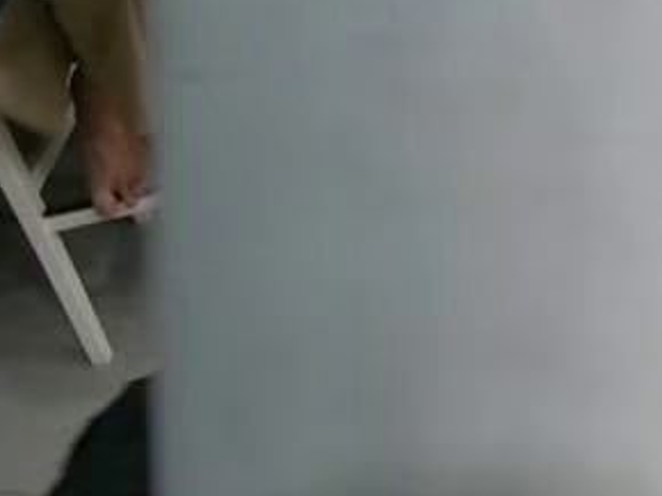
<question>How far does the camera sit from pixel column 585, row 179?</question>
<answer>5.3 cm</answer>
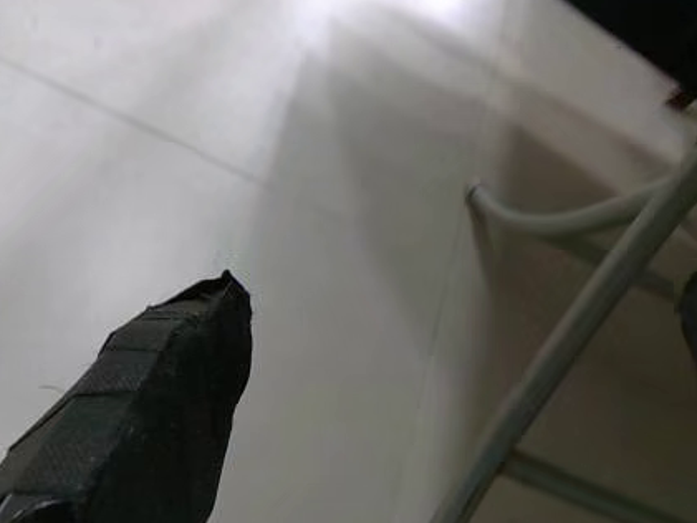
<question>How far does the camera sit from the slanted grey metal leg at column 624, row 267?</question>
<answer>35.9 cm</answer>
